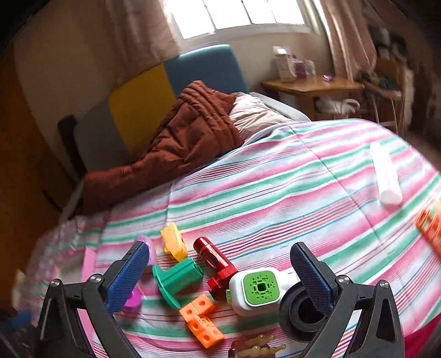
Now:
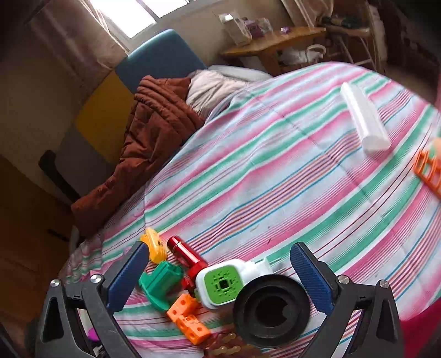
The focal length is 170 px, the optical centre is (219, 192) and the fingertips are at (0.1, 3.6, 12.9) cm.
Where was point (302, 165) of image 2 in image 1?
[330, 203]
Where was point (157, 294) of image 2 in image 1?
[171, 290]
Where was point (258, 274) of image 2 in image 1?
[294, 282]
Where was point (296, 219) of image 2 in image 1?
[321, 245]
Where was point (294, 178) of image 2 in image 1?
[323, 211]
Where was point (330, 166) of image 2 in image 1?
[353, 208]
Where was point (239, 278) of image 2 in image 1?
[276, 284]
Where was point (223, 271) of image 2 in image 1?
[262, 275]
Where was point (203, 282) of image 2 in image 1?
[241, 282]
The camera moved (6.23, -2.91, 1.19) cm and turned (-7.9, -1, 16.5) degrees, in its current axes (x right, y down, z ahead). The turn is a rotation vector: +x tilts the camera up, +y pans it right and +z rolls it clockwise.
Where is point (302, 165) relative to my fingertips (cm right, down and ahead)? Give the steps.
In image 1: (330, 203)
Lens distortion: too large to triangulate
Depth by eye ≈ 21.1 cm
Right of the camera ≈ 11.3 cm
Down from the camera ≈ -3.6 cm
From the fingertips = (right, down, depth) - fingertips = (11.3, -3.6, 21.1) - (0.1, 3.6, 12.9) = (11.2, -7.2, 8.2) cm
If I closed now, would that point be between the fingertips? no
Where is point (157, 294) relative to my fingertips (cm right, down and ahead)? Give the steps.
In image 1: (171, 290)
Lens distortion: too large to triangulate
Depth by eye ≈ 19.1 cm
Right of the camera ≈ -8.5 cm
Down from the camera ≈ 14.0 cm
From the fingertips = (right, down, depth) - fingertips = (-8.5, 14.0, 19.1) - (0.1, 3.6, 12.9) = (-8.6, 10.4, 6.2) cm
If I closed now, would that point be between the fingertips? no
